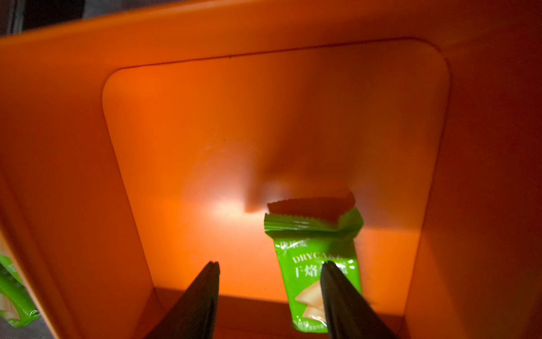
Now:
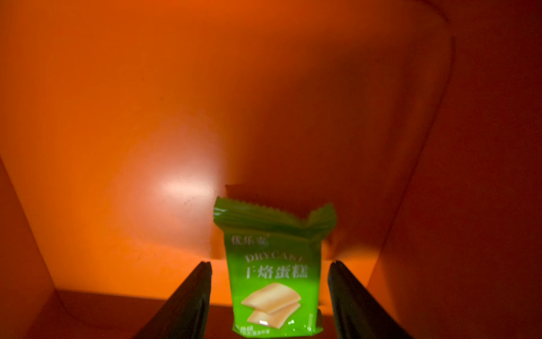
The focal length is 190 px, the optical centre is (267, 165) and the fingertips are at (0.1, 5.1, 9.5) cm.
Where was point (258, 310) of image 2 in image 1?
[310, 306]
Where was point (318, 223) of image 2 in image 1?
[347, 226]
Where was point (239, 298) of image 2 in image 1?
[293, 295]
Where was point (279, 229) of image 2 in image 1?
[316, 233]
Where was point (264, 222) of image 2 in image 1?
[303, 229]
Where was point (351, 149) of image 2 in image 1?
[371, 157]
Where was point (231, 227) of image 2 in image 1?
[278, 235]
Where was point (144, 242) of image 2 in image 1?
[214, 247]
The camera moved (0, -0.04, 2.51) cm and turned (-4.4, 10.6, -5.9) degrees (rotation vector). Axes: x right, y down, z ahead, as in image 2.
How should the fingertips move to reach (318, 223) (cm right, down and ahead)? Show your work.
Match in image 1: (347, 226)
Lens distortion: small, but non-square pixels can throw off triangulation
Estimated depth ≈ 8.7 cm
Right of the camera = (x - centre x) · depth / focal length = (318 - 267) · 8.7 / 190 = 2.3 cm
Down from the camera = (y - centre y) · depth / focal length = (223 - 165) · 8.7 / 190 = 2.7 cm
Offset = (right, down, depth) - fingertips = (2.3, 2.7, 8.7) - (0.1, 5.1, 9.5) = (2.2, -2.4, -0.8) cm
Would closing now pinch that exact spot? no
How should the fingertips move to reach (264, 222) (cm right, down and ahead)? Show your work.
Match in image 1: (303, 229)
Lens distortion: small, but non-square pixels can throw off triangulation
Estimated depth ≈ 8.3 cm
Right of the camera ≈ -0.1 cm
Down from the camera ≈ 2.3 cm
Offset = (right, down, depth) - fingertips = (-0.1, 2.3, 8.3) - (0.1, 5.1, 9.5) = (-0.2, -2.8, -1.2) cm
Would closing now pinch that exact spot? no
